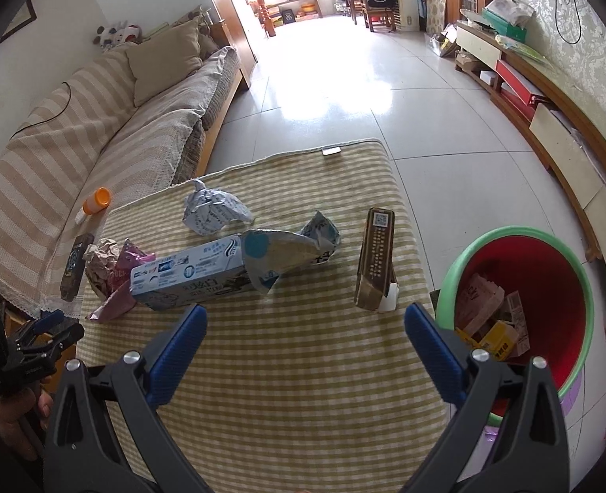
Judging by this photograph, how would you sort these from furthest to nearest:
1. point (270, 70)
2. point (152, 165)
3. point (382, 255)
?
point (270, 70) > point (152, 165) > point (382, 255)

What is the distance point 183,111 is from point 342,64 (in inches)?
50.97

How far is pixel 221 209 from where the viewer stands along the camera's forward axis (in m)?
0.260

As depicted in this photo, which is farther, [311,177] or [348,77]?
[348,77]

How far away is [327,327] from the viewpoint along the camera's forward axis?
0.210 m

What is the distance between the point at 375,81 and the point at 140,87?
1.413 metres

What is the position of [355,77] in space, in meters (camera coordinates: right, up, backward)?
(0.330, 1.071, -1.251)

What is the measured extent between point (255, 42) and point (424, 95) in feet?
6.247

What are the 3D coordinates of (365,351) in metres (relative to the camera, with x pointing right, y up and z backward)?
(0.054, -0.091, -0.192)

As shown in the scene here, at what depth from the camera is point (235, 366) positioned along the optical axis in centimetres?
21.1

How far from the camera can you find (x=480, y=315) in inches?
10.96

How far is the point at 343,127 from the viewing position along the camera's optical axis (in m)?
1.012

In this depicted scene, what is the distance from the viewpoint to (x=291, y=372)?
19.8cm

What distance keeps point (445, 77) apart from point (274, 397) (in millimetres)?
1809

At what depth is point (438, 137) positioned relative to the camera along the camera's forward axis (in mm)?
863

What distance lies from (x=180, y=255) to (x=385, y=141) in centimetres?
94.8

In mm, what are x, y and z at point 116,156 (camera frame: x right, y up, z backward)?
(-754, 351, -712)

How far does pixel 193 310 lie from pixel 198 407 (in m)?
0.174

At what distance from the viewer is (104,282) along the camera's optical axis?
10.44 inches

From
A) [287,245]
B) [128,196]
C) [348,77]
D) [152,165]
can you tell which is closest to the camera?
[287,245]

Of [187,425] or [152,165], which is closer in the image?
[187,425]

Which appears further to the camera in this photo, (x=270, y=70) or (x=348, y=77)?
(x=270, y=70)

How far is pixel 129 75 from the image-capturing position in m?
0.881
